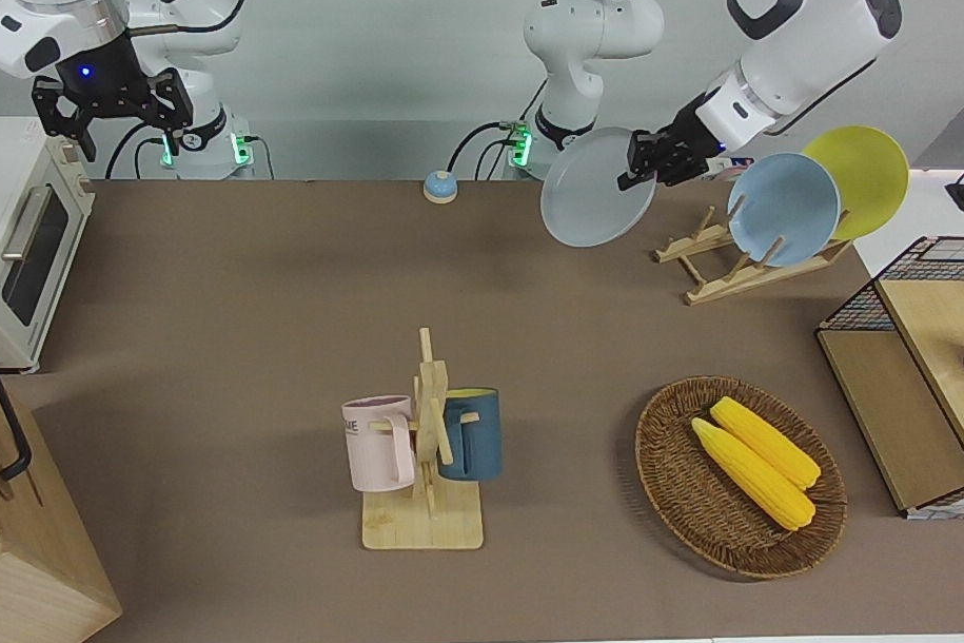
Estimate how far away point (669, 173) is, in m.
0.881
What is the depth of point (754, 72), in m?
0.718
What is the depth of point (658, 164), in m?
0.860
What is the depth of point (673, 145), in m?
0.833
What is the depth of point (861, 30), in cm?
63.7
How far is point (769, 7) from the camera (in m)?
0.692
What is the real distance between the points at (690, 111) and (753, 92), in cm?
8.3
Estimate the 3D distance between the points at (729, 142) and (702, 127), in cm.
6.8
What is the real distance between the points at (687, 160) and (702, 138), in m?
0.061
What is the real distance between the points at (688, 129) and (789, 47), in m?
0.139
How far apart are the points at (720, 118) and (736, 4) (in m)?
0.131
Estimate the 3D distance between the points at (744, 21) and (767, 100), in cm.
9.2
